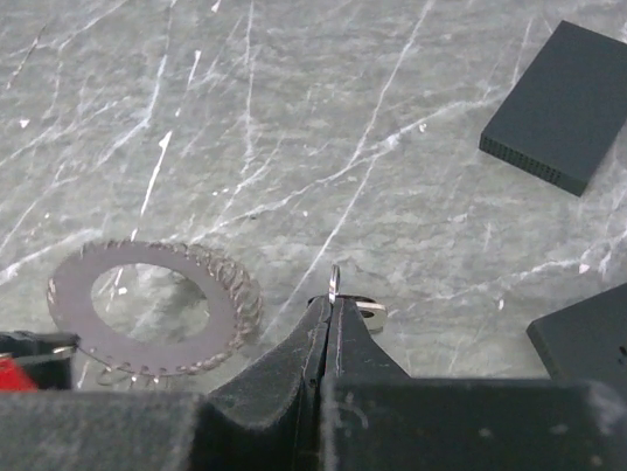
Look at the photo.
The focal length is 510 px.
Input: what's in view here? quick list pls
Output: A flat grey ring with a rough clear edge, two dark flat blocks, a small metal ring-like item, a red and black item at the left edge, and the dark gripper, over a grey marbled surface.
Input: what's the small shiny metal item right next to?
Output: It's right by the tip of the dark gripper.
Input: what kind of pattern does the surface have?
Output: Grey marbling with white veins
Input: How far away from the viewer does the point at <272, 137> sit, in centimetres?
Output: 51.4 cm.
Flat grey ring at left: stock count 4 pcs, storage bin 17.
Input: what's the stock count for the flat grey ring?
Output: The stock count for the flat grey ring is 4 pcs.
